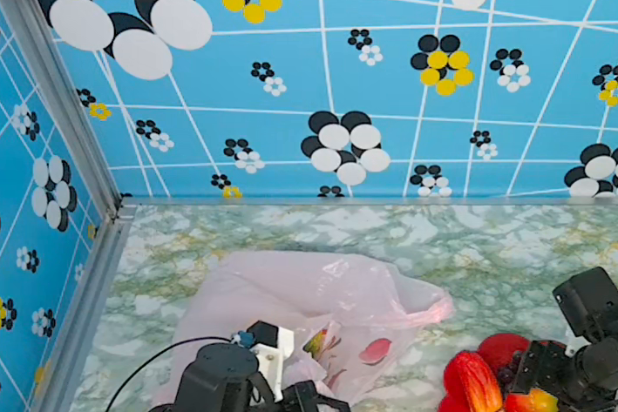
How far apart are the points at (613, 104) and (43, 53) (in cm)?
93.2
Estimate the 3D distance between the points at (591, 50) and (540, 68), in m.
0.082
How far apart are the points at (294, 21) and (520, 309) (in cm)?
59.0
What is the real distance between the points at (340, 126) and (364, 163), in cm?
9.5
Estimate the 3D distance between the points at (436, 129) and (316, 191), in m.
0.269
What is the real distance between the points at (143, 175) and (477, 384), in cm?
74.9
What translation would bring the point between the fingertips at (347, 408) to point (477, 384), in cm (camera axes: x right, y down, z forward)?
17.8, 0.8, 18.1
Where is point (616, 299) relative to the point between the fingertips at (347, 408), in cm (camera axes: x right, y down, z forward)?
29.5, -12.8, -4.1
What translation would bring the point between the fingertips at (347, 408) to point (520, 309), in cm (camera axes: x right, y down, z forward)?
27.5, -8.7, 33.5
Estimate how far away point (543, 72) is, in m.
1.060
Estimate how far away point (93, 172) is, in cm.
119.6
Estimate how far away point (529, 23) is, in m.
0.991
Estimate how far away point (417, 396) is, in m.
0.978
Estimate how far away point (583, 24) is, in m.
0.996
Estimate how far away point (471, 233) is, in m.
1.179
